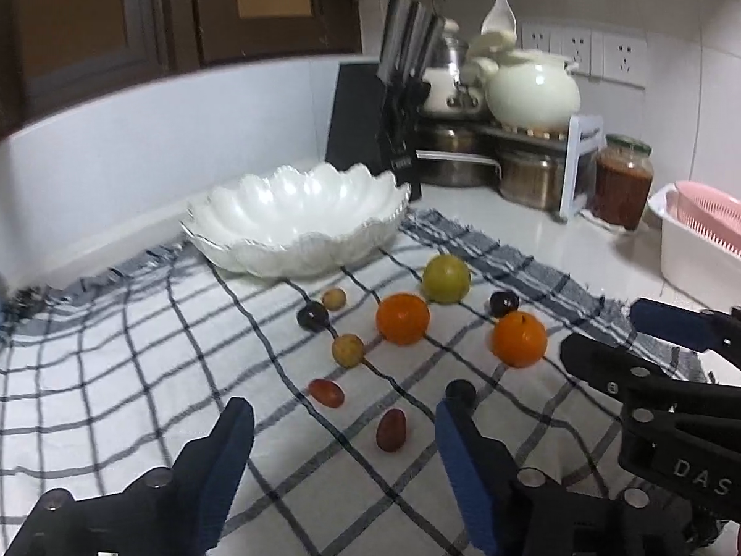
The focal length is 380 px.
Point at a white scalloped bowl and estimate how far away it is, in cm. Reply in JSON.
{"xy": [296, 221], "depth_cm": 53.7}
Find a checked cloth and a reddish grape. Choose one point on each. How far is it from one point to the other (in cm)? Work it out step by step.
Checked cloth: at (102, 382), depth: about 30.1 cm
Reddish grape: at (390, 429), depth: about 23.5 cm
Offset in the image plane: about 25.8 cm
Depth offset = 30.1 - 23.5 = 6.6 cm
Straight-line distance = sqrt(offset in the image plane^2 + depth offset^2) = sqrt(25.8^2 + 6.6^2) = 26.6 cm
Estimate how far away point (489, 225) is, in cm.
51.5
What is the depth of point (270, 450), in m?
0.24
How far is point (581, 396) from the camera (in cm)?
24.7
